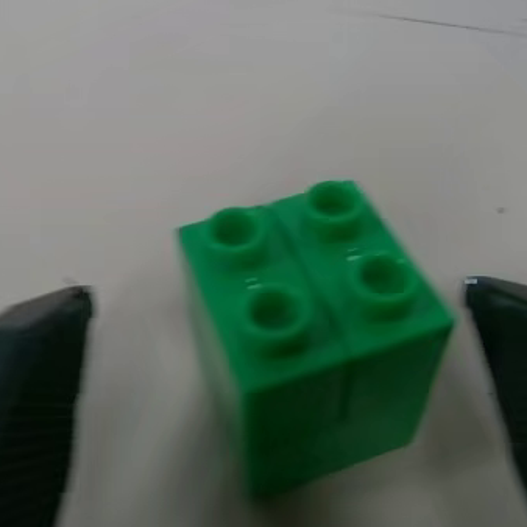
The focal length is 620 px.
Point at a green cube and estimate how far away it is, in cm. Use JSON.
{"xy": [315, 328], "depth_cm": 8.6}
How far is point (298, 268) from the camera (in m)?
0.094
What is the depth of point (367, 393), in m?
0.091
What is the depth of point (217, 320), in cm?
8.8
